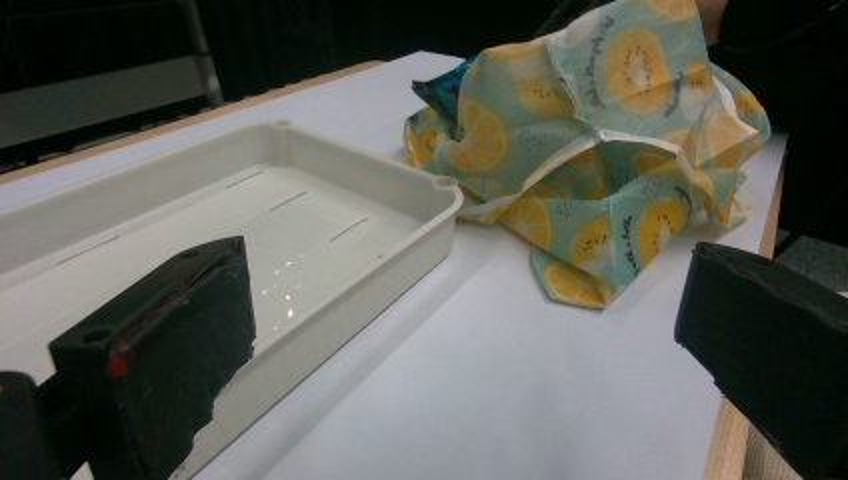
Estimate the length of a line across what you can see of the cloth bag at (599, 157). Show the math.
True size ≈ 14.1 cm
Edges: (529, 42), (657, 250)
Apparent size = √((657 - 529)² + (250 - 42)²) = 244 px
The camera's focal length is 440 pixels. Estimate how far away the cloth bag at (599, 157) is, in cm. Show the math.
Depth = focal length × true size / apparent size = 440 × 14.1 / 244 = 25.4 cm
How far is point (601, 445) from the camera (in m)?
0.180
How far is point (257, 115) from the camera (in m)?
0.482
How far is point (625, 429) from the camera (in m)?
0.186
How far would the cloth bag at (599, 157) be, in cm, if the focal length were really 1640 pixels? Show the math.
Depth = focal length × true size / apparent size = 1640 × 14.1 / 244 = 94.8 cm
